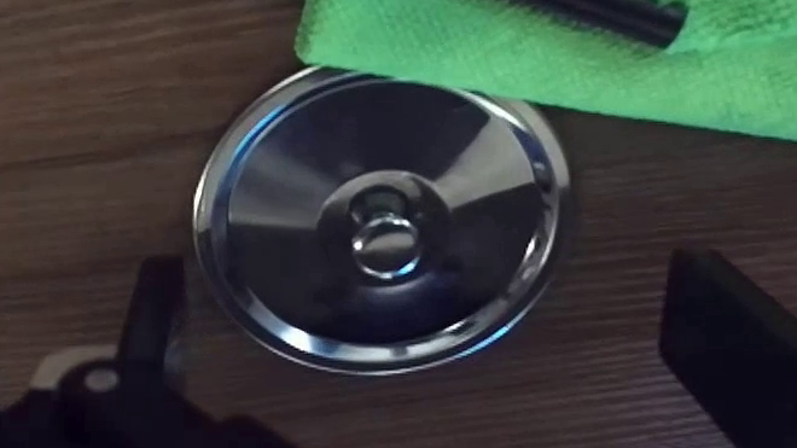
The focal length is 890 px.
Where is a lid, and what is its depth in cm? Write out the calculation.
Position in the image: (384, 185)
Endpoints: (196, 195), (554, 259)
Size in pixels = sqrt((554 - 196)^2 + (259 - 195)^2) = 364 px
True size: about 9.7 cm
Distance = focal length * true size / size in pixels = 890 * 9.7 / 364 = 23.7 cm
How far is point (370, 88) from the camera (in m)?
0.21
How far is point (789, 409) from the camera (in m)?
0.13
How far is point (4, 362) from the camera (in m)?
0.26
